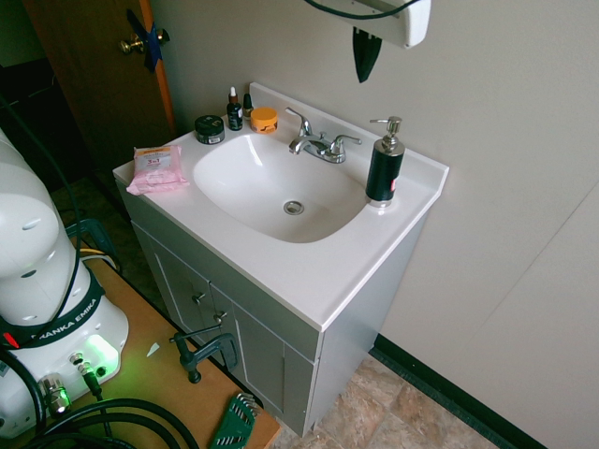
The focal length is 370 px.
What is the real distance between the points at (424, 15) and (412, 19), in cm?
2.3
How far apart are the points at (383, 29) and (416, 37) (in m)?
0.057
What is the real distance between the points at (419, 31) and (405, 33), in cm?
2.0
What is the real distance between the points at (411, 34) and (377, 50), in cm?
10.5
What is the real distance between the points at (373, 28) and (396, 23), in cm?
4.6
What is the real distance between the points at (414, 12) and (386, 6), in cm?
5.6
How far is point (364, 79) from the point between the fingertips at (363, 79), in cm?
1.1
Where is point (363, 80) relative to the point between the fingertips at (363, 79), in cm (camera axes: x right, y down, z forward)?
-0.2, 0.7, -1.0
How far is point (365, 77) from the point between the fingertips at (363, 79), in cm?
1.5
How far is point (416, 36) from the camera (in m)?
0.529
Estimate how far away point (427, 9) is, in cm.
51.5
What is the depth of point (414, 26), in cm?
51.6
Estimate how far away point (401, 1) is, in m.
0.510
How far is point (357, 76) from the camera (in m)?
0.666
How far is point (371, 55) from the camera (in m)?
0.622
